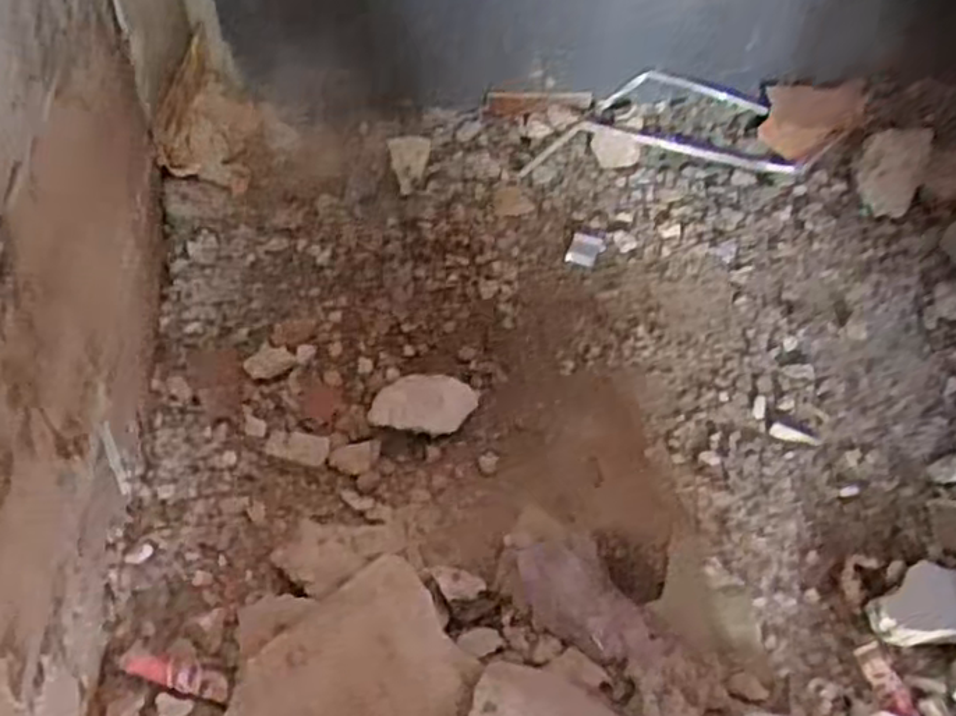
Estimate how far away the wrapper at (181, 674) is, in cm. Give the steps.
Edge pixels: (120, 660), (229, 688)
Actual size ~ 9.5 cm
Size in pixels = sqrt((229 - 120)**2 + (688 - 660)**2) = 113 px
Focal length ~ 910 px
Depth = focal length * actual size / size in pixels = 910 * 9.5 / 113 = 76.5 cm
